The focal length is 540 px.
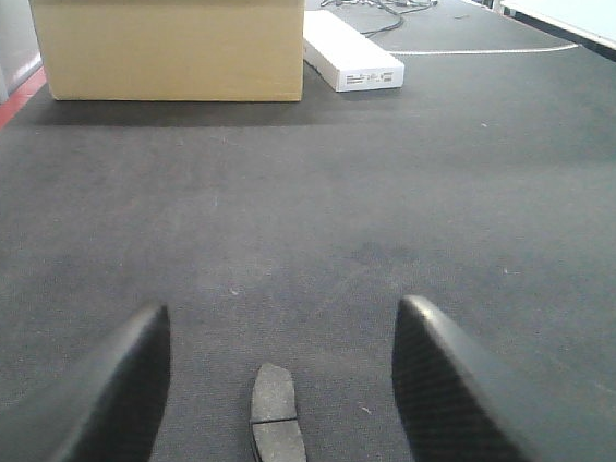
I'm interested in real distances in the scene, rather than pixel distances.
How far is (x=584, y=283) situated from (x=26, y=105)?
897mm

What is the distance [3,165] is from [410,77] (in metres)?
0.788

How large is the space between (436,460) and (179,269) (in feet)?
1.550

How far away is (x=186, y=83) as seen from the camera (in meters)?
0.947

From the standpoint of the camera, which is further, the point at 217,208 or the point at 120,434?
the point at 217,208

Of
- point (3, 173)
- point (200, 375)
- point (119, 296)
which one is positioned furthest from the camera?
point (3, 173)

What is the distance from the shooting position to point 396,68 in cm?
105.3

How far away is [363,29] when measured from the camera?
4.970 ft

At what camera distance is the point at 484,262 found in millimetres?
579

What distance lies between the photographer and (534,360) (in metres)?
0.463

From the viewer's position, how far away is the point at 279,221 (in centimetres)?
63.3

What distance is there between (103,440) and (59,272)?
50.7 centimetres

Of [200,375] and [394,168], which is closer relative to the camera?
[200,375]

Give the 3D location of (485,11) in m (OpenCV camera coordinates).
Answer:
(0.585, -0.726, 1.786)

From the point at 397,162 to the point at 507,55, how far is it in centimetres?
70.9

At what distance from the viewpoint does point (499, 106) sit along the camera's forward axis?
3.273ft

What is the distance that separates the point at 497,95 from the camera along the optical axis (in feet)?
3.455

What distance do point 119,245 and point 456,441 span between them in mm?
537

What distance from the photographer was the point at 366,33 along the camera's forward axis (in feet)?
4.806

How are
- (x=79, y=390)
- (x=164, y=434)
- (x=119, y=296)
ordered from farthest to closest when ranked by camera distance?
(x=119, y=296) → (x=164, y=434) → (x=79, y=390)

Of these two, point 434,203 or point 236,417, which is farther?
point 434,203

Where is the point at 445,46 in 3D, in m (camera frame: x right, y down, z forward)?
(0.349, -0.471, 1.377)

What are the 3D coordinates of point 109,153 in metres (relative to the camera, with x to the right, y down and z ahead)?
(-0.290, -0.114, 0.776)
